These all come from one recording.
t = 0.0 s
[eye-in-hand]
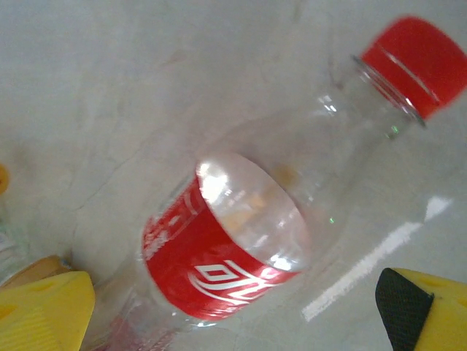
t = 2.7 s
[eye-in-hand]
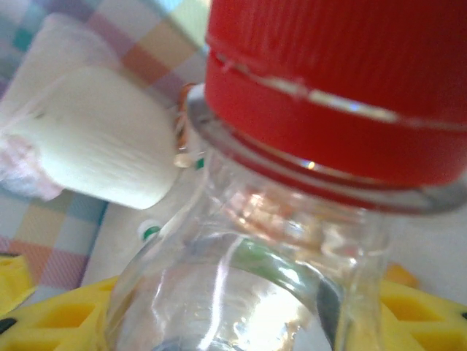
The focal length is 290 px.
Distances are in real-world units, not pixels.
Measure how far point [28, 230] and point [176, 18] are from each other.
About 59.6 cm.

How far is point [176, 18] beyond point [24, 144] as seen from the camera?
About 9.8 cm.

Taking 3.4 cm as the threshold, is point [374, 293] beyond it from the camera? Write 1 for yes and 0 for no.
1

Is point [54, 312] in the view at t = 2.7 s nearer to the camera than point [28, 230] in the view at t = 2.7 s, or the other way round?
Point [54, 312] in the view at t = 2.7 s.

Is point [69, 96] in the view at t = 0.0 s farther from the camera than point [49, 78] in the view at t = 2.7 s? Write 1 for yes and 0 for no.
0

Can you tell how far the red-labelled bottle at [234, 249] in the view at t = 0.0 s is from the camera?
About 9.8 cm.

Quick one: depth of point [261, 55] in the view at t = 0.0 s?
About 13.5 cm.

